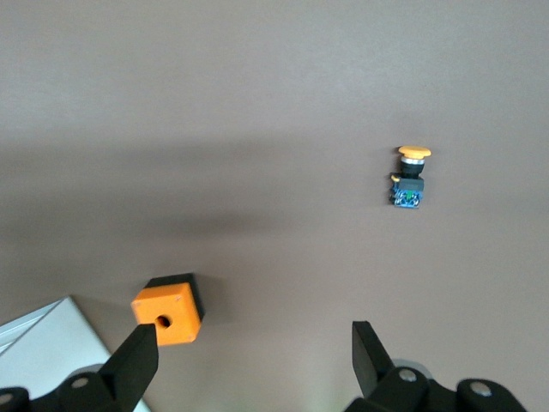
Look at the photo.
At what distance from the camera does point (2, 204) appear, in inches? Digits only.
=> 19.1
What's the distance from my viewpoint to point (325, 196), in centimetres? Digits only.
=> 46.2
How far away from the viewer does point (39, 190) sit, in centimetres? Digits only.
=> 47.7
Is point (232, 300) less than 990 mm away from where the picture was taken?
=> yes
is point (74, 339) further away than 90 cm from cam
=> no
